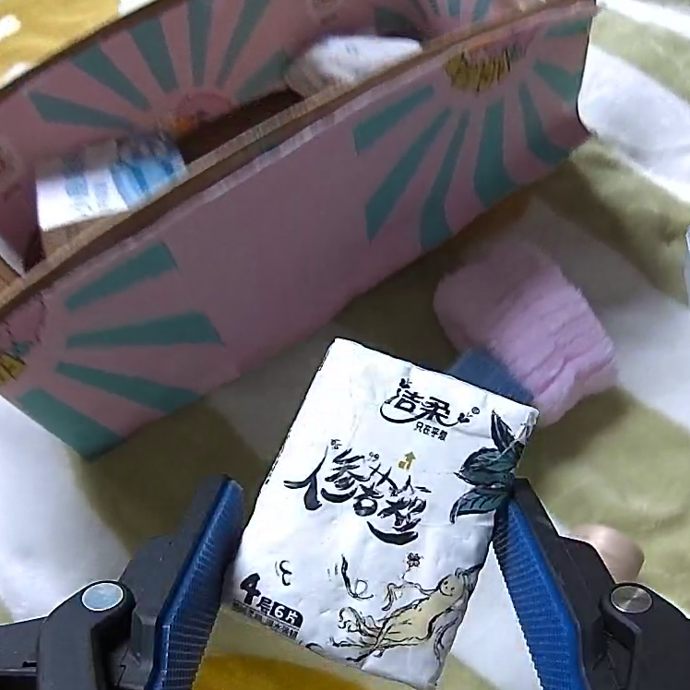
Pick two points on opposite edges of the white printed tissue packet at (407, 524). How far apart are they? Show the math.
Real size: about 4.6 cm
Edge pixels: (271, 470), (488, 556)
Size in the image = sqrt((488 - 271)^2 + (556 - 470)^2) = 233 px
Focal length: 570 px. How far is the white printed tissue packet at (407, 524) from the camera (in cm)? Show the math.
Depth = focal length * real size / size in the image = 570 * 4.6 / 233 = 11.3 cm
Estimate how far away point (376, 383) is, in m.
0.12
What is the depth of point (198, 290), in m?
0.20
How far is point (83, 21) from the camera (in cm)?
43.6
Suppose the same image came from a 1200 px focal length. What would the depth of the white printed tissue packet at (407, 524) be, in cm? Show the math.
Depth = focal length * real size / size in the image = 1200 * 4.6 / 233 = 23.7 cm
